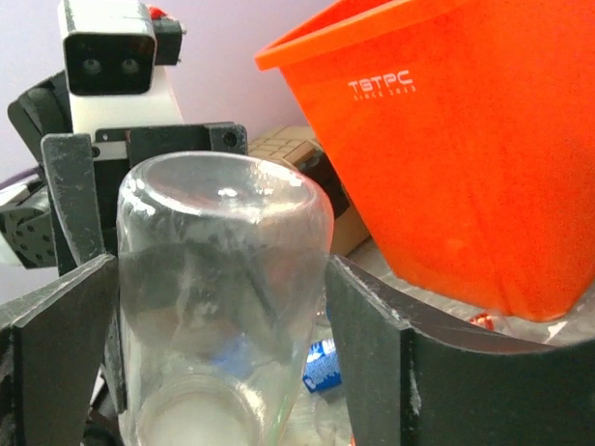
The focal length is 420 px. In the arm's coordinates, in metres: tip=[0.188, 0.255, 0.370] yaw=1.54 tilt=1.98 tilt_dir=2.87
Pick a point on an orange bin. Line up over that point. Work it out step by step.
Orange bin: pixel (460, 79)
Spot straight below the gripper: (222, 264)
Gap right in the picture ≈ 0.181 m
Gap up in the picture ≈ 0.218 m
Picture right, in the arm's axes = (cos(yaw), sin(yaw)) = (cos(1.54), sin(1.54)) = (0.031, 1.000)
Picture up, in the arm's axes = (-sin(yaw), cos(yaw)) = (-1.000, 0.031)
Move = gap right × picture right + gap up × picture up = 0.181 × (0.031, 1.000) + 0.218 × (-1.000, 0.031) = (-0.212, 0.188) m
New position = tip + move = (0.188, 0.255) + (-0.212, 0.188) = (-0.024, 0.443) m
Distance to move = √((-0.212)² + 0.188²) = 0.283 m
Lined up before moving (within 0.02 m)? 0.283 ≥ 0.02, so no
